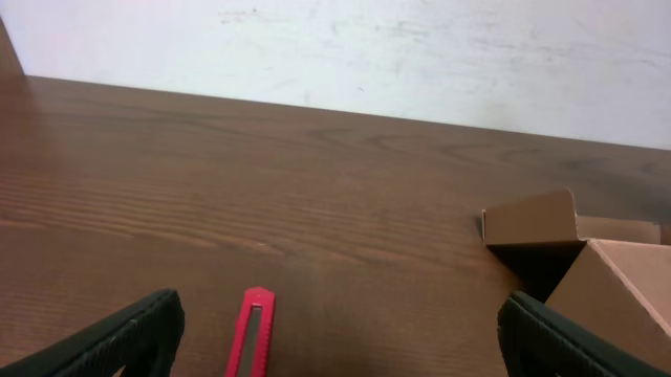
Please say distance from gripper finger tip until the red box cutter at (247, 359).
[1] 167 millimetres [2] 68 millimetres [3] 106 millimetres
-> [1]
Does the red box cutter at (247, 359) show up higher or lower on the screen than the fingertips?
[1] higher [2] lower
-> [2]
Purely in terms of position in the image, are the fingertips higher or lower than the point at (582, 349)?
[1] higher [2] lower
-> [1]
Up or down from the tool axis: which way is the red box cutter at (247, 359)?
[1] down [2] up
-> [1]
